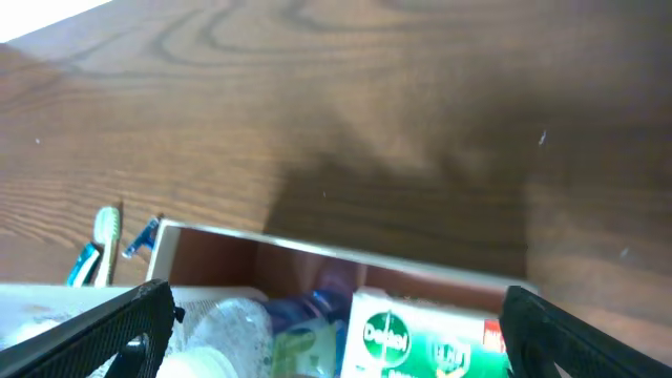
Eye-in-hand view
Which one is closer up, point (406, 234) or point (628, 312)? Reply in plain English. point (628, 312)
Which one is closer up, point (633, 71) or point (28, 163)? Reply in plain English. point (633, 71)
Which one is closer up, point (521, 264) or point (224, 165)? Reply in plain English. point (521, 264)
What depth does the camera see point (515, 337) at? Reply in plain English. Somewhere near 3.5 inches.
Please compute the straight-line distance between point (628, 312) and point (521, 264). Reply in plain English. My estimate is 2.0 inches.
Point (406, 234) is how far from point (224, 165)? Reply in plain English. My estimate is 7.1 inches.
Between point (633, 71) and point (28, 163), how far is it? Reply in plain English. Around 27.1 inches.
